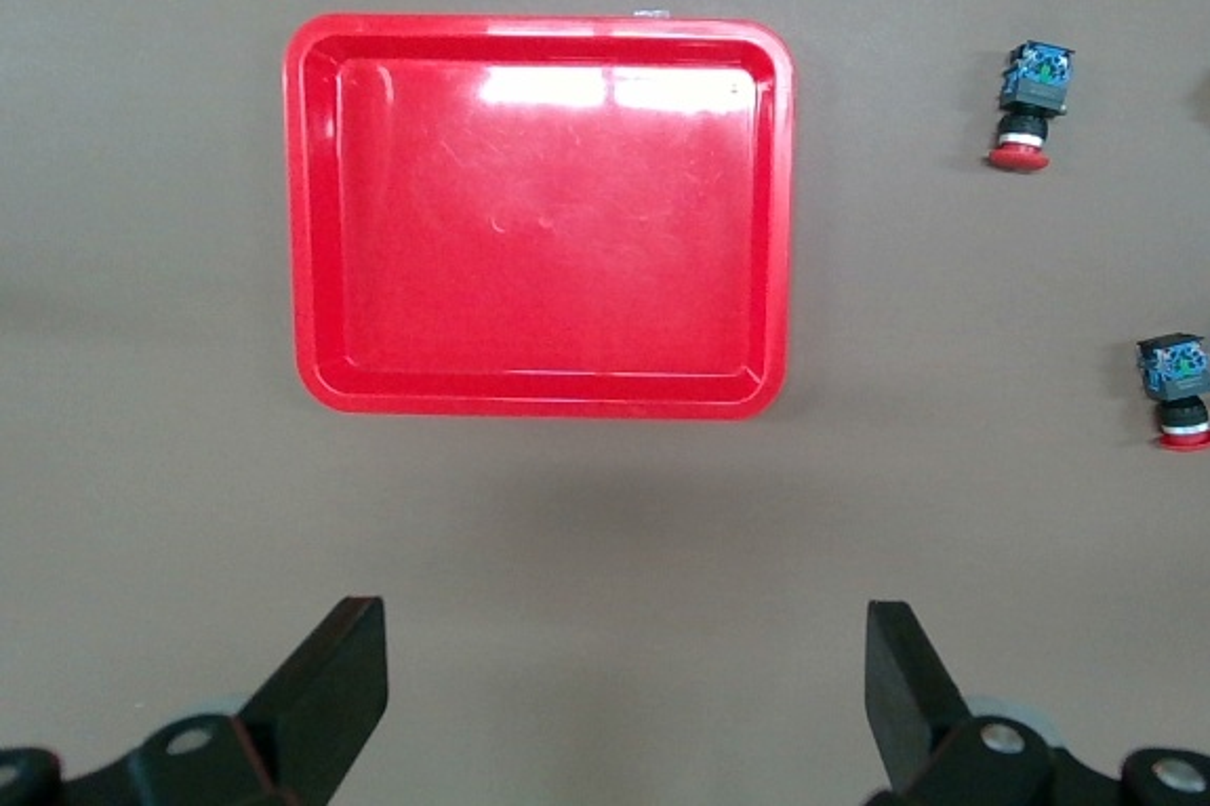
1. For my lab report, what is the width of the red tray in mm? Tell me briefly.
330 millimeters wide.
